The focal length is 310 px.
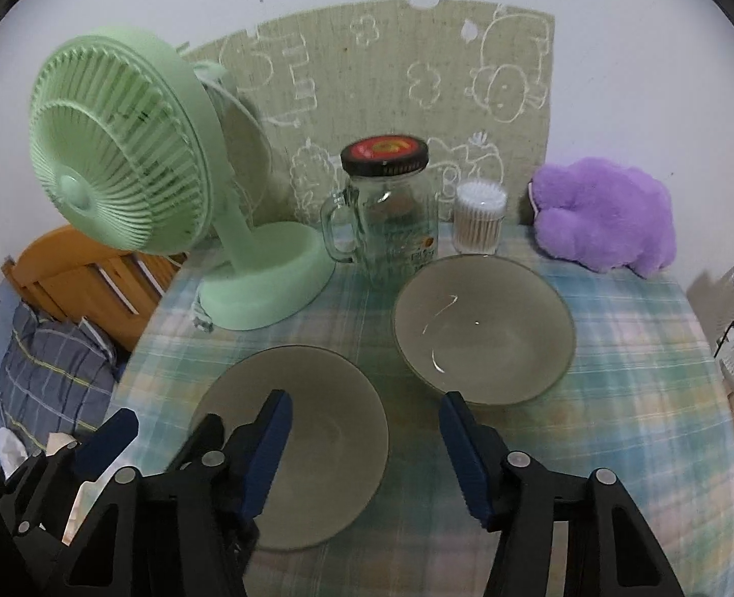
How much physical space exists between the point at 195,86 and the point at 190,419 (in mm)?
268

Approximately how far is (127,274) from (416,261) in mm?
570

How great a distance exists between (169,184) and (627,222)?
420 mm

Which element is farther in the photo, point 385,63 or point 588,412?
point 385,63

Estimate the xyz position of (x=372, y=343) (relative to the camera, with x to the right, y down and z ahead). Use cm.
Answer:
(0.5, 4.0, 27.7)

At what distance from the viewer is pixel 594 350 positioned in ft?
0.770

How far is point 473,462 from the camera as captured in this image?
76 millimetres

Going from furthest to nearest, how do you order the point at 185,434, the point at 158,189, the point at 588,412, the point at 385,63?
the point at 385,63, the point at 185,434, the point at 588,412, the point at 158,189

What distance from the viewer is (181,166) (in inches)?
6.00

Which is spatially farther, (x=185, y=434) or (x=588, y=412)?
(x=185, y=434)

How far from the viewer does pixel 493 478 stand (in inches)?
2.64

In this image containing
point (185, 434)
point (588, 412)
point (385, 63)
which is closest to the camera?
point (588, 412)

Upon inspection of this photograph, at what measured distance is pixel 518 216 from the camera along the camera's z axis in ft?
1.226

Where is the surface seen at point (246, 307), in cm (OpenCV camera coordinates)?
(-12.4, 0.8, 30.8)

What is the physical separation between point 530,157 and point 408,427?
1.078 feet

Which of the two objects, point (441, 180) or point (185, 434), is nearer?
point (185, 434)

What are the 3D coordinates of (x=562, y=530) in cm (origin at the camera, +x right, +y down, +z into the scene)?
(13.9, 15.9, 14.1)

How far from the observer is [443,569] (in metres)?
0.143

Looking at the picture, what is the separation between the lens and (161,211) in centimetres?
17.0

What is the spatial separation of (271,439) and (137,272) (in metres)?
0.611

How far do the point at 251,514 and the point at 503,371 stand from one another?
0.201 metres

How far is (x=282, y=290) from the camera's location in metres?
0.315

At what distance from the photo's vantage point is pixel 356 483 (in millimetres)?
143
